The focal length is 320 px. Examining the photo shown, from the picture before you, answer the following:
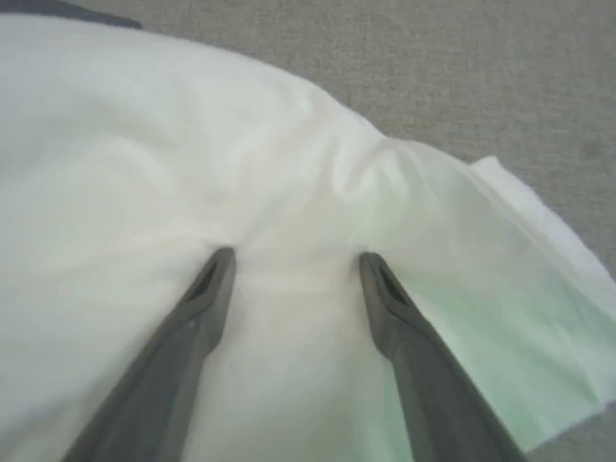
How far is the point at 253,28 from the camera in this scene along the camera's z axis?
13.3cm

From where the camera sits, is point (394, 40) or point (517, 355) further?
point (394, 40)

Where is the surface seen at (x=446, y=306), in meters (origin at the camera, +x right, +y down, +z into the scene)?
(0.045, 0.025, 0.107)

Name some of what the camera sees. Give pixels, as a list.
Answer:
- white cloth (130,160)

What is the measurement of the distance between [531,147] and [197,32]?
0.464 ft

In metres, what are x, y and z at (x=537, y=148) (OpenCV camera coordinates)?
(0.084, -0.030, 0.121)

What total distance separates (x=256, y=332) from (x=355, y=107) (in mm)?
90

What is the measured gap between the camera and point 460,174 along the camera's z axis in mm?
109

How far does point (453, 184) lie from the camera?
10.9cm

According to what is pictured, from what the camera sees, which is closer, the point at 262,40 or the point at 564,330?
the point at 564,330

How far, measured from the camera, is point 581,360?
0.329 feet

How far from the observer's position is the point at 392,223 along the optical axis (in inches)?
4.35

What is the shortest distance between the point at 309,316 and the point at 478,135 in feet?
0.30

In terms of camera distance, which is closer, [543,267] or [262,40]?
[543,267]

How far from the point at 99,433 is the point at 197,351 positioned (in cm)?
2.6

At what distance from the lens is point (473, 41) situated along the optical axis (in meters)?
0.13

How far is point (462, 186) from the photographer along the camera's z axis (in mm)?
109

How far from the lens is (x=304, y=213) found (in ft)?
0.35
